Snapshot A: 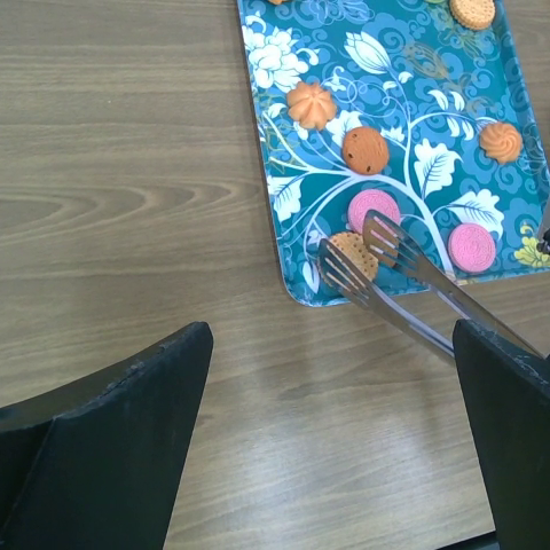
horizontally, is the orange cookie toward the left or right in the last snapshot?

Right.

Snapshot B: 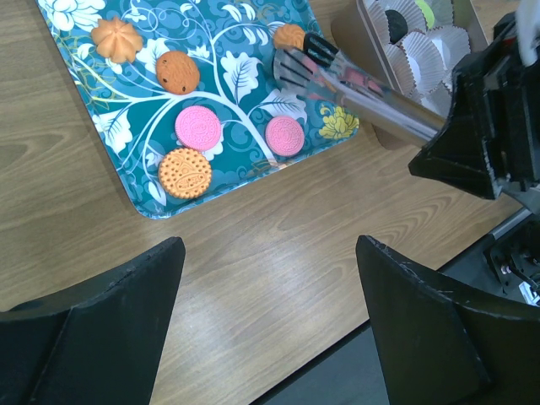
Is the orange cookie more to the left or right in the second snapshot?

Left.

